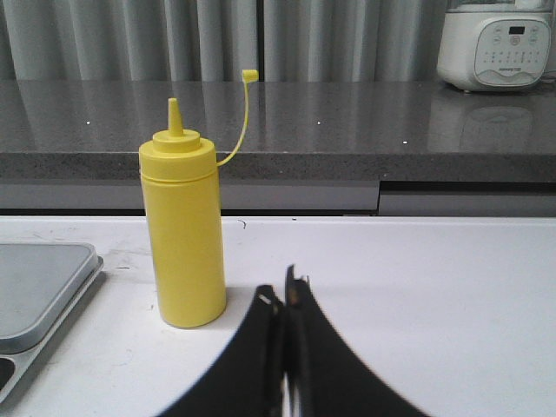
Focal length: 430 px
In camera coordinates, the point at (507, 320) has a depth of 39.6cm.
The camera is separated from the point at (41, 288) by 38.4cm.
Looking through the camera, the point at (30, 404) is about 31.4cm away.
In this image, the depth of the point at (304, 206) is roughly 60.3cm.
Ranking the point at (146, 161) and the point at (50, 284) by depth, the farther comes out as the point at (50, 284).
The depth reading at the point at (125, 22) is 107.7cm.
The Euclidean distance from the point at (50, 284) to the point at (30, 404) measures 10.8cm.
